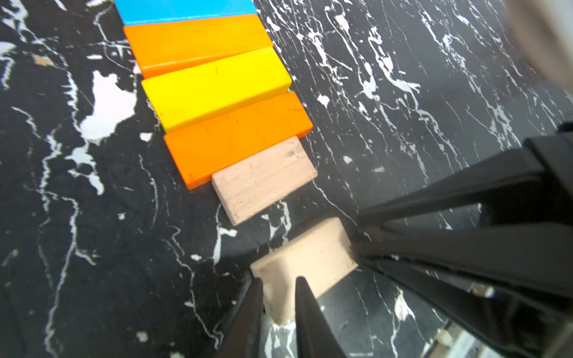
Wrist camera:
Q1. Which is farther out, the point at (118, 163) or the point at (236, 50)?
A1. point at (236, 50)

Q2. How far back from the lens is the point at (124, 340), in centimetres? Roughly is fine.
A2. 9

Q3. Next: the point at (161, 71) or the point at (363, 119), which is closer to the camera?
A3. point at (161, 71)

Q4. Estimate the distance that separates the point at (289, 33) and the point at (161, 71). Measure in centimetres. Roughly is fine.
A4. 11

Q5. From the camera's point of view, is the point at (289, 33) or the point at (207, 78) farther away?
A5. point at (289, 33)

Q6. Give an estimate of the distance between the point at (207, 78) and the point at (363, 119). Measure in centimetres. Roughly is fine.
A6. 13

